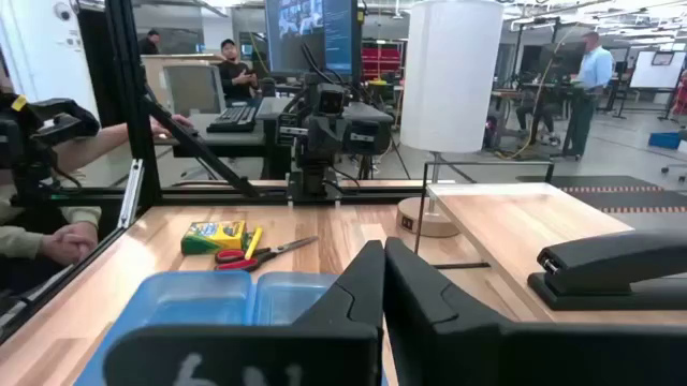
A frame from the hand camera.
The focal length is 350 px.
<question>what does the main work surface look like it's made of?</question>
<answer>It looks like light-coloured wood.</answer>
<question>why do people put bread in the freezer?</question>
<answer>Freezing keeps it from going stale or mouldy for much longer.</answer>
<question>Compute the depth of the spot at pixel x=451, y=260 in camera coordinates. Measure in feet.</question>
<answer>2.0 feet</answer>
<question>Given the spot at pixel x=74, y=56 and the yellow marker seen at x=254, y=241, return the one farther from the camera.</question>
<answer>the spot at pixel x=74, y=56</answer>
<question>Is the spot at pixel x=37, y=73 located more distant from the camera compared to the spot at pixel x=641, y=34?</question>
<answer>no</answer>
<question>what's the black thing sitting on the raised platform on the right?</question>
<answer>It's a stapler.</answer>
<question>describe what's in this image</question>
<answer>A robot gripper is over a workbench with a blue container, scissors, a small yellow and green box and a black stapler, with people and monitors in the workshop behind.</answer>
